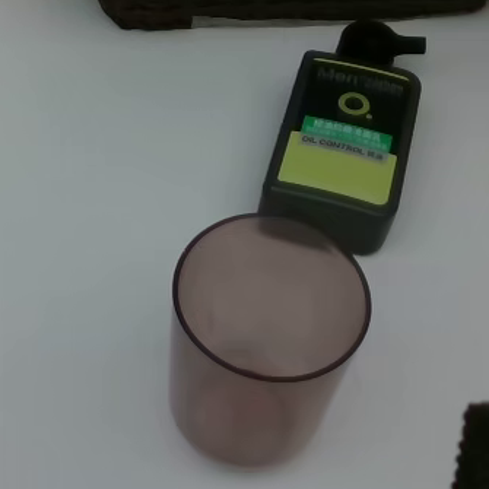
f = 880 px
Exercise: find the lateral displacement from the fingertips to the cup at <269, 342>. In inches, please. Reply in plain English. Measured left/right from the fingertips, the cup at <269, 342> sits 2.1 inches right.
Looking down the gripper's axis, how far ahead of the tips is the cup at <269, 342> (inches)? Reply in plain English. Projected onto the approach axis, the distance from the fingertips to the cup at <269, 342> comes to 9.0 inches.
